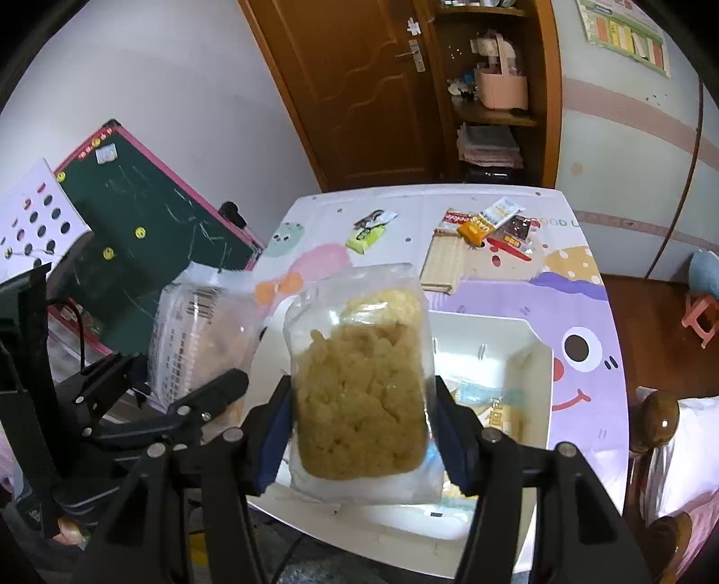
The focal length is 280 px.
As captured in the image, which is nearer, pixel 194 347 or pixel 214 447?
pixel 214 447

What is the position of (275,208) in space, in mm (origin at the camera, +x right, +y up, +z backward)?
(-449, 534, -1337)

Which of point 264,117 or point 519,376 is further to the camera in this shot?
point 264,117

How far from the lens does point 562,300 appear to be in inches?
12.49

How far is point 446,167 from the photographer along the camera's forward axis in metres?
1.403

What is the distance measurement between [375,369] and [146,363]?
0.163 m

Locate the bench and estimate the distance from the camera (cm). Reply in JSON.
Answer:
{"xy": [580, 315], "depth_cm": 29.5}

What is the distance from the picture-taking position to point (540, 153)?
68.7cm

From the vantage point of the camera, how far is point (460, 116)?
0.759 meters

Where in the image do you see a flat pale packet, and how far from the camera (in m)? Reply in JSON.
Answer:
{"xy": [443, 261], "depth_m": 0.399}

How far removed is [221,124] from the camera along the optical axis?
878mm

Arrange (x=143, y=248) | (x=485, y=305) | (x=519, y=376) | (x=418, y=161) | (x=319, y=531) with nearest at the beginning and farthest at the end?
(x=319, y=531)
(x=519, y=376)
(x=485, y=305)
(x=143, y=248)
(x=418, y=161)

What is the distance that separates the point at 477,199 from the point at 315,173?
144.3 centimetres

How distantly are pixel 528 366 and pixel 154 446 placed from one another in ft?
1.061

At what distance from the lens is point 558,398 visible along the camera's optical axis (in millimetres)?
250

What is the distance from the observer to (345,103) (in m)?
1.215

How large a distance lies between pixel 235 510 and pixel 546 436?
226mm

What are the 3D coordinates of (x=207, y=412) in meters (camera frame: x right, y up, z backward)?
(-0.078, -0.053, -0.118)

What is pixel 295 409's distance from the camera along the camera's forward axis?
104 mm

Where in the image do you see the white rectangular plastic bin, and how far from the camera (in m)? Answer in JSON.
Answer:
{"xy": [477, 328], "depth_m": 0.269}
